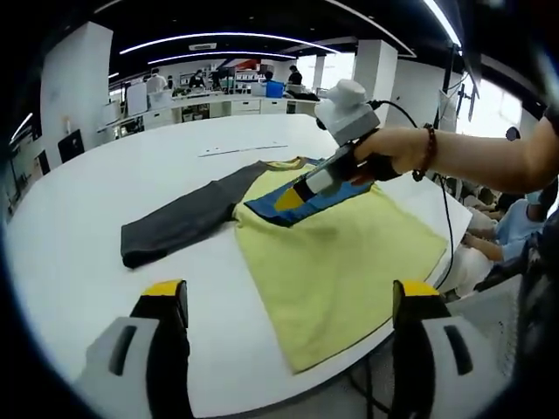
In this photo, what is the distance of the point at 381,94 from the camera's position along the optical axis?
11.209 feet

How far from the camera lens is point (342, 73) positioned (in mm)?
4366

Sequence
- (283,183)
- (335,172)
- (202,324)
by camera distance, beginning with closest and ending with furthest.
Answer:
(202,324), (335,172), (283,183)

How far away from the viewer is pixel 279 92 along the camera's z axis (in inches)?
89.69

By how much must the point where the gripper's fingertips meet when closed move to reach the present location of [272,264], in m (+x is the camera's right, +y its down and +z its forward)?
(-0.018, 0.025, 0.105)

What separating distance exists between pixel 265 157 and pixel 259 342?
17.86 inches

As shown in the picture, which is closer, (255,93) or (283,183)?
(283,183)

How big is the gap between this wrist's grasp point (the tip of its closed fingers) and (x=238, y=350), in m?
0.105

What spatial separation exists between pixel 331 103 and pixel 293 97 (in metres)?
2.714

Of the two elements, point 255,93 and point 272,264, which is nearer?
point 272,264

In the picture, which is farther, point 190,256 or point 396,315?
point 190,256

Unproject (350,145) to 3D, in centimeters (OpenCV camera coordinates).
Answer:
(7.6, -7.4, 20.7)

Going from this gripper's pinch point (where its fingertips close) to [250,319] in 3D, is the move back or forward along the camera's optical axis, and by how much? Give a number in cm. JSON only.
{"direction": "forward", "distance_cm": 4.4}

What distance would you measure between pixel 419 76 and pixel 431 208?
5.219 m

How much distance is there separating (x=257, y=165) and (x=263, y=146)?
173 mm

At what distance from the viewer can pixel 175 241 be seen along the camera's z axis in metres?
0.231

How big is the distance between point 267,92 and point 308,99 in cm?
64.7

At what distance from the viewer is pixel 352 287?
210 millimetres

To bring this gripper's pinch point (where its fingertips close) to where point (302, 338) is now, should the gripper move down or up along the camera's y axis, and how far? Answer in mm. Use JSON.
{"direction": "down", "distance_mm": 87}

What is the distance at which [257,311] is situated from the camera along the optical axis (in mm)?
178

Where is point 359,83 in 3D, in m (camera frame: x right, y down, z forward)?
(1.768, -3.046, 3.573)

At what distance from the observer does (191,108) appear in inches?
144.61

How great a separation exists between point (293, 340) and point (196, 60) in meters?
7.077

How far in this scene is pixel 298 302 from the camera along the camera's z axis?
19.1cm

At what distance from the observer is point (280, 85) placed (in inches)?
87.45

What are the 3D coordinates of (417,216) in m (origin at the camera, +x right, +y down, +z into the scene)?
(0.300, 0.024, 0.349)

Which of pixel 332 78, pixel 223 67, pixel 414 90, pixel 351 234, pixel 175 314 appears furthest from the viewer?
pixel 332 78
